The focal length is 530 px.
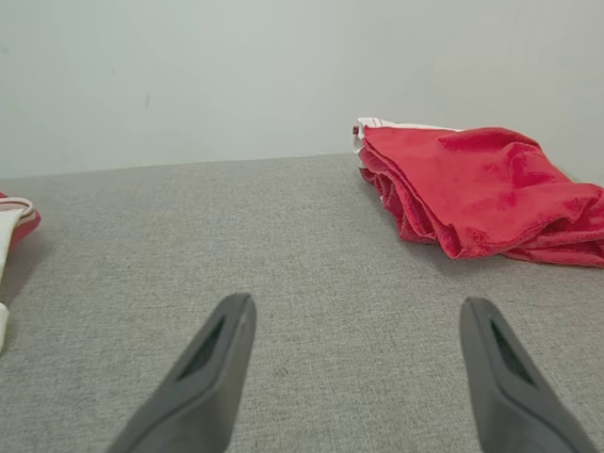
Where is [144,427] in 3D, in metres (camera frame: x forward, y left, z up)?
(0.078, 0.023, -0.029)

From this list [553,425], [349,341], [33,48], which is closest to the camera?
[553,425]

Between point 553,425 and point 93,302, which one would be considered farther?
point 93,302

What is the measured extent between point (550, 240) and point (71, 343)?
26.5 cm

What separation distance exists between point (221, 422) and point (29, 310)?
9.11 inches

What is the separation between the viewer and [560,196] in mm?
310

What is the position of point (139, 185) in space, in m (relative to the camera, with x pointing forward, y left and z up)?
(0.423, 0.125, 0.031)

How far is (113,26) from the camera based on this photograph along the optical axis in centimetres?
65.4

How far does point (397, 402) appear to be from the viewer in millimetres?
223

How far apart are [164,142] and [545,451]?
71.4 cm

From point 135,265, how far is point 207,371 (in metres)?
0.24

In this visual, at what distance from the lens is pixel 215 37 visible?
2.204 feet

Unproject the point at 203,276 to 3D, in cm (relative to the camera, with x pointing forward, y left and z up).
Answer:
(30.3, 5.4, -2.9)

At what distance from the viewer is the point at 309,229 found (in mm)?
346

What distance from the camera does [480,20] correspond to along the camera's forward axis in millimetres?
693

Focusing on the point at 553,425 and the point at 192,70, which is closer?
the point at 553,425

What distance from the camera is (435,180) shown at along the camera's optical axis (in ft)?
1.04

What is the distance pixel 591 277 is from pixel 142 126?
59.4cm

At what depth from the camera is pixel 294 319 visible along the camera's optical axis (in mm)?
268

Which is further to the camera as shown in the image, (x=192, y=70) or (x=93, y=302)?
(x=192, y=70)

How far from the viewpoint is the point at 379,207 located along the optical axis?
0.37 metres

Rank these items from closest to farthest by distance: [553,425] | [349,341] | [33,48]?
1. [553,425]
2. [349,341]
3. [33,48]

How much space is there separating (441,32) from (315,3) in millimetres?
175
